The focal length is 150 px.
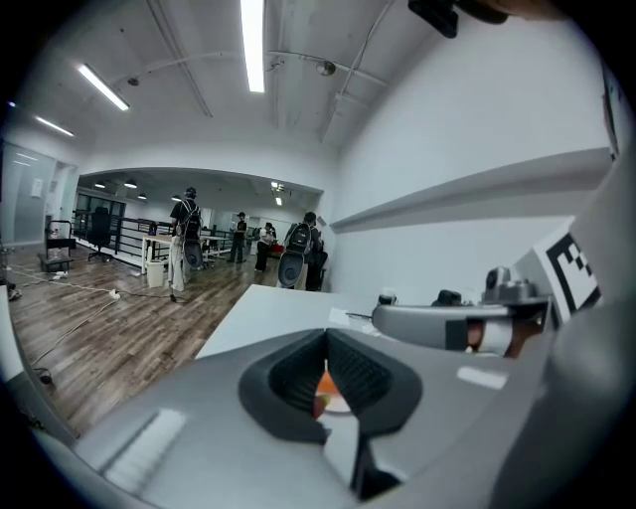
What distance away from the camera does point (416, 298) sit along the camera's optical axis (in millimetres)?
886

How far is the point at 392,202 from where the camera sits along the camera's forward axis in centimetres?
109.5

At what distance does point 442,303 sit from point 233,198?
5.012m

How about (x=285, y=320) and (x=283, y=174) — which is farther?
(x=283, y=174)

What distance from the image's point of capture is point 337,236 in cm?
253.0

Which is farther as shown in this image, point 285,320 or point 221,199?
point 221,199

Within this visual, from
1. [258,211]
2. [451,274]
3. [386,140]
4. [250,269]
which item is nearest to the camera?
[451,274]

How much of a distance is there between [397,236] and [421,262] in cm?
34.4

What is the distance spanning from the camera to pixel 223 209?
392.2 cm

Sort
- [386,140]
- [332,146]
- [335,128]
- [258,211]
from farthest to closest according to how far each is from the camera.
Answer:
[258,211], [332,146], [335,128], [386,140]

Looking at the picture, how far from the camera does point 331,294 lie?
3.087 feet

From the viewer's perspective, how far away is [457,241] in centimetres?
67.3

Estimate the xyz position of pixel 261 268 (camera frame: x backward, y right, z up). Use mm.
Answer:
(-3763, -1541, -389)

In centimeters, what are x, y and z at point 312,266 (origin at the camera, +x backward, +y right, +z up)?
(-231.9, -12.9, -20.0)

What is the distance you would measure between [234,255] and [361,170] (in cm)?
408.2

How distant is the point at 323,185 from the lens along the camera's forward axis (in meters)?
2.680

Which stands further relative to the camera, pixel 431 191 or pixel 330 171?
pixel 330 171

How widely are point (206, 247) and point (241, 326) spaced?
162.66 inches

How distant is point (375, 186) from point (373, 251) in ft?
2.097

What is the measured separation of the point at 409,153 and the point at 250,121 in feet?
9.849

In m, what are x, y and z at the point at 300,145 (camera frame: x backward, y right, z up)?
(-2.503, -0.388, 2.081)

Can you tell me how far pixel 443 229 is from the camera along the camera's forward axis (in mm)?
773

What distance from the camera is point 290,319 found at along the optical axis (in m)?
0.560
